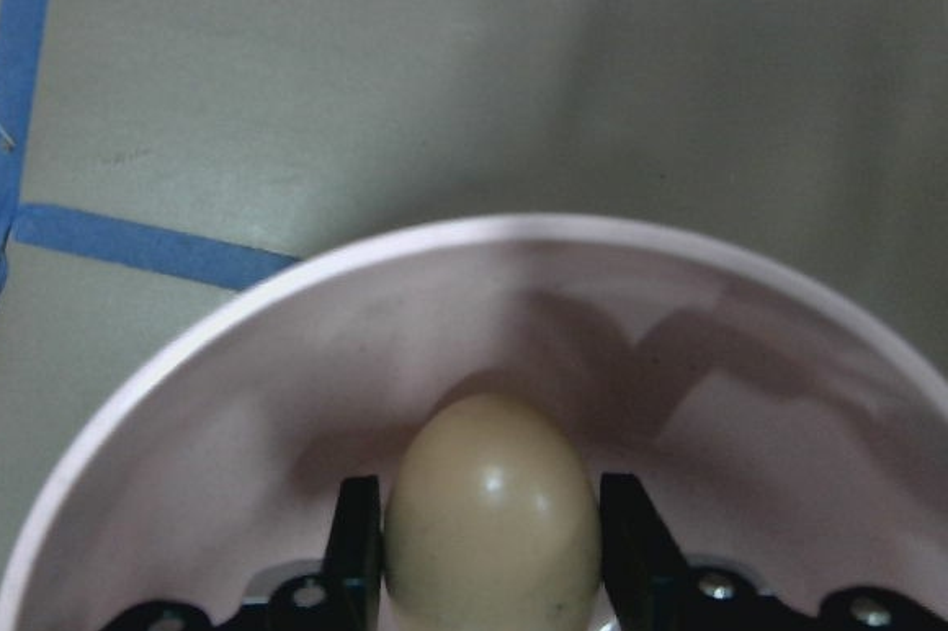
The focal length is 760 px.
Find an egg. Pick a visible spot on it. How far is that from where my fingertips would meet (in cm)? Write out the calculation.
Where the fingertips would meet: pixel (487, 522), depth ≈ 16.0 cm
Egg: pixel (492, 517), depth ≈ 13.7 cm
Forward = object depth - fingertip depth = 13.7 - 16.0 = -2.3 cm
Right of the fingertips ≈ -0.1 cm
Down from the fingertips ≈ -0.9 cm
Distance = √(forward² + right² + down²) = √((-2.3)² + (-0.1)² + (-0.9)²) = 2.5 cm
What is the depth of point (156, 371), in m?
0.114
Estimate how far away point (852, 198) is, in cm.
16.7
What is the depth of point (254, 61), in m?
0.161
